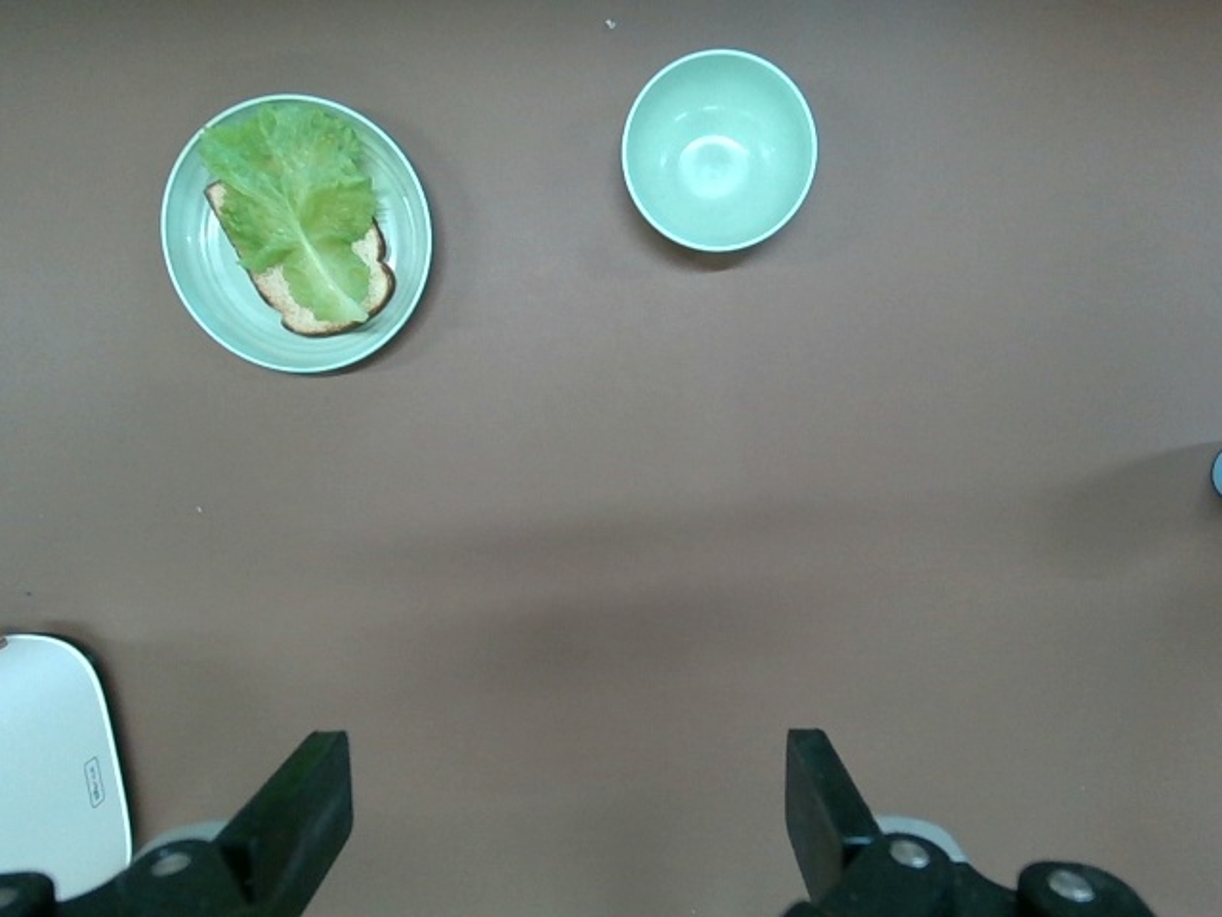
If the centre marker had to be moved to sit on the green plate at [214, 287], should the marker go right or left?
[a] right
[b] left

[b] left

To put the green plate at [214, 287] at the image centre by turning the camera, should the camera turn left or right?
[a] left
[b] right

[a] left

